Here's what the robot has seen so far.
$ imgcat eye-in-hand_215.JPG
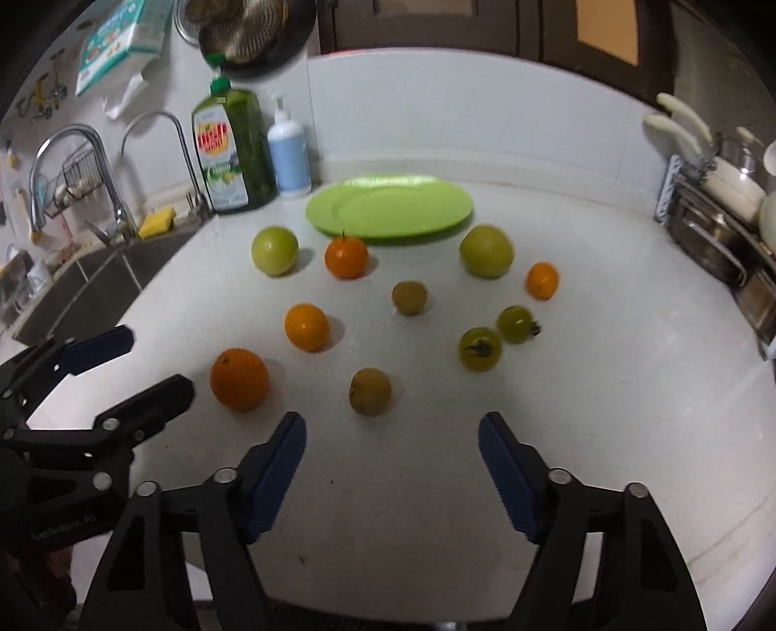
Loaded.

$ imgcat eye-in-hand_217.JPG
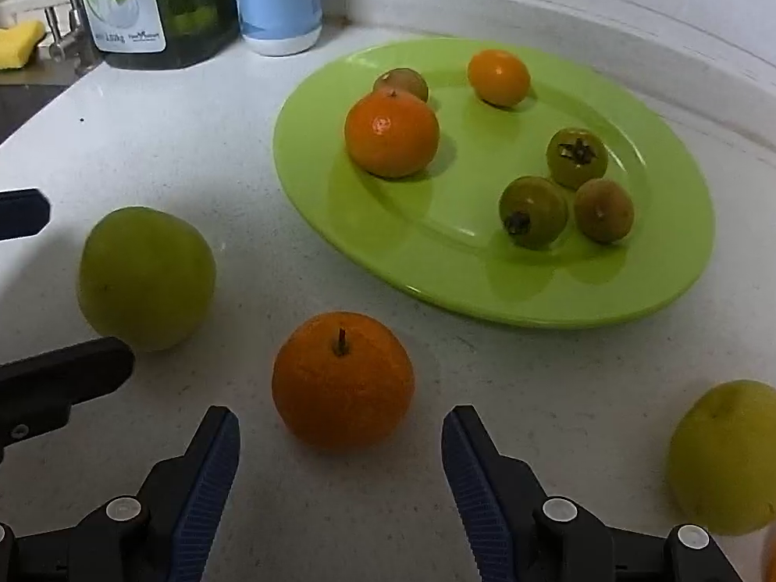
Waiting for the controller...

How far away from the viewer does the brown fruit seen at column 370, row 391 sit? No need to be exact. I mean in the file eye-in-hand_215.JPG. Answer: Around 167 millimeters.
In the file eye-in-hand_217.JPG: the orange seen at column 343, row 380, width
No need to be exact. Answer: Looks like 40 millimeters.
